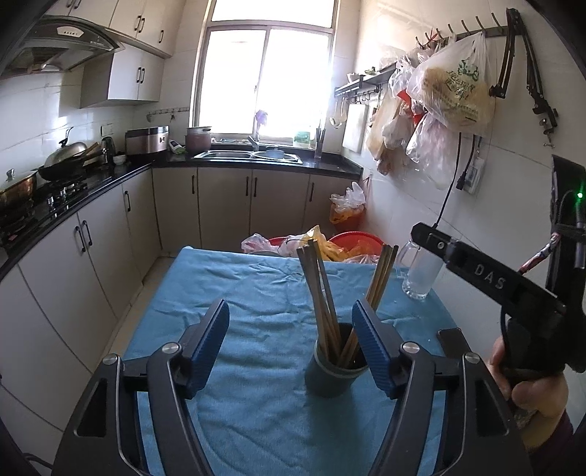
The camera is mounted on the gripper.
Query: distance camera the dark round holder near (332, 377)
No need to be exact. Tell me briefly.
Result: It's 25 cm away.
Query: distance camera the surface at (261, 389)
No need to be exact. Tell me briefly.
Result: It's 28 cm away.
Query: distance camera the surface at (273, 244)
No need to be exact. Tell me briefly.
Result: It's 99 cm away.
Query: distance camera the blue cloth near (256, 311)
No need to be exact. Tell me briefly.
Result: It's 42 cm away.
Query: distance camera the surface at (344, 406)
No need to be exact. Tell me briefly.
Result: It's 27 cm away.
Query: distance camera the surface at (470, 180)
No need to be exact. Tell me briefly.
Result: It's 50 cm away.
